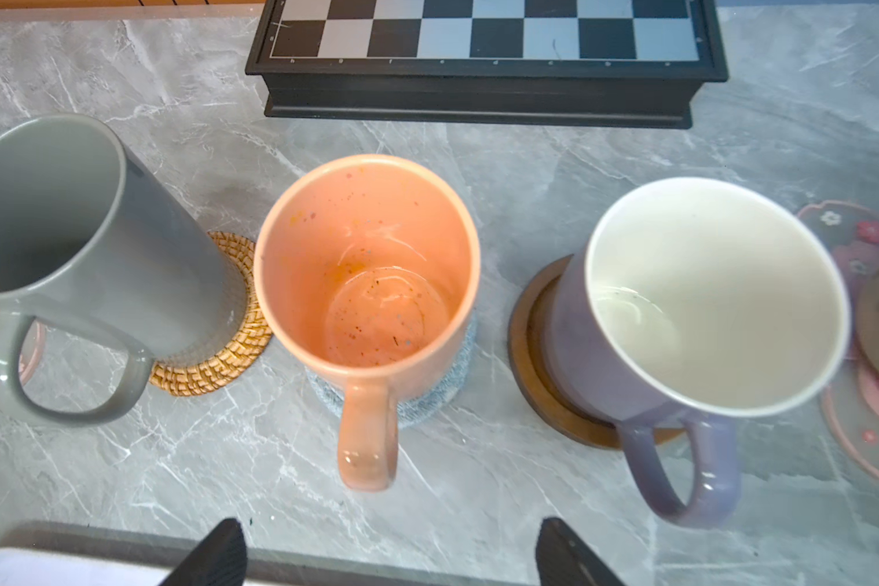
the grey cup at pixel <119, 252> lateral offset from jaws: 4.1 in to the left
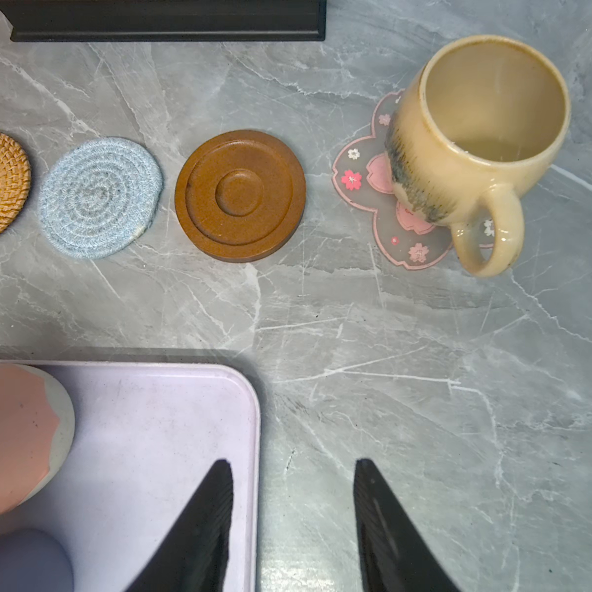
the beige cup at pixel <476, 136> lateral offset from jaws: 5.8 in to the right
